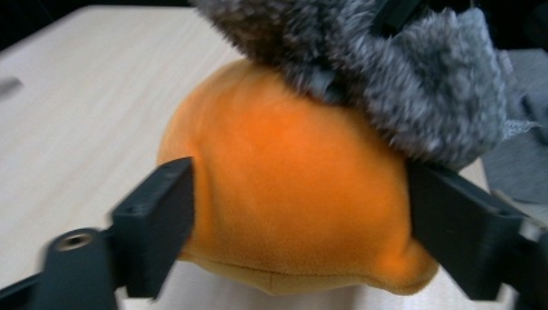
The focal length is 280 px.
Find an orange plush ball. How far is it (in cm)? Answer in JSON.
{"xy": [303, 226], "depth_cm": 8.0}
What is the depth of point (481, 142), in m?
0.08
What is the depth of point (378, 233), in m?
0.08
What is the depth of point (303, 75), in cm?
7.9
